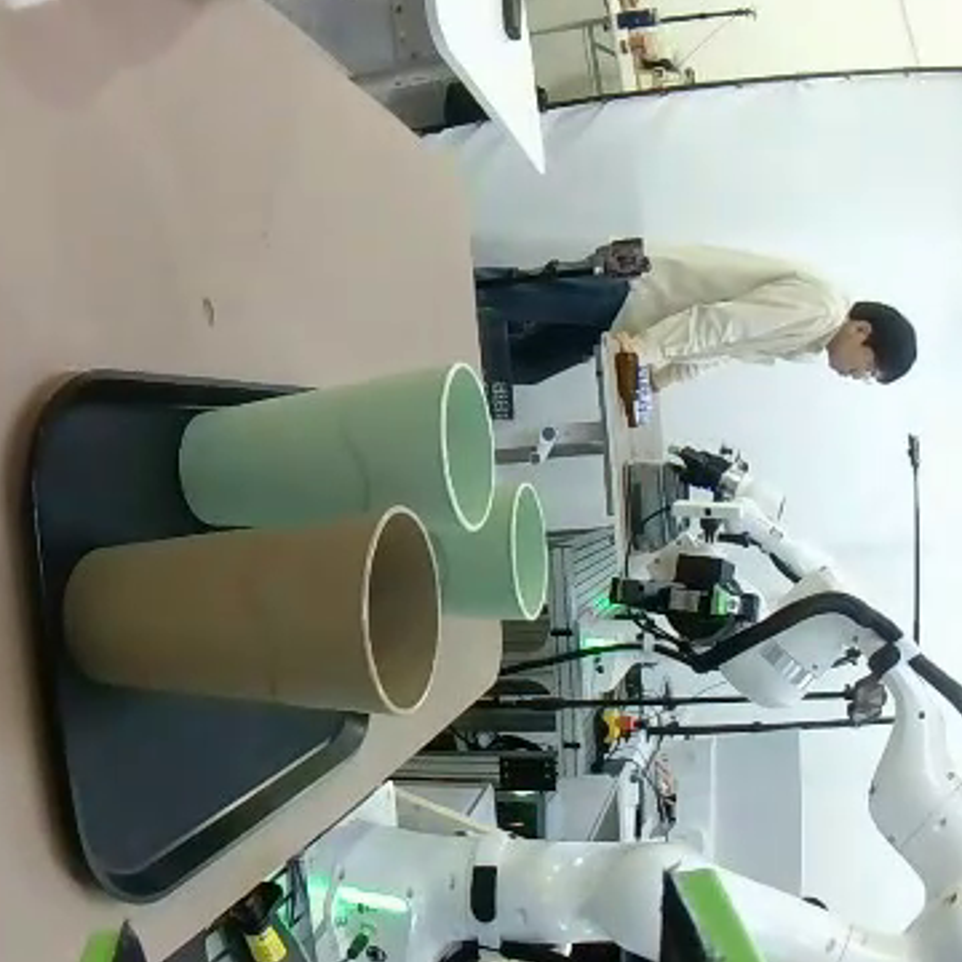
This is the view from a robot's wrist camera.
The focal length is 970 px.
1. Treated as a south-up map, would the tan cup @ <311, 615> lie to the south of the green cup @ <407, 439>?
no
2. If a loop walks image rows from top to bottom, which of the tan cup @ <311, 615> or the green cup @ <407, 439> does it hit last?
the tan cup
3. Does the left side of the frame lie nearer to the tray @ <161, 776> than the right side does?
yes
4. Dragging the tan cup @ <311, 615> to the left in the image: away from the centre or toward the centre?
away from the centre
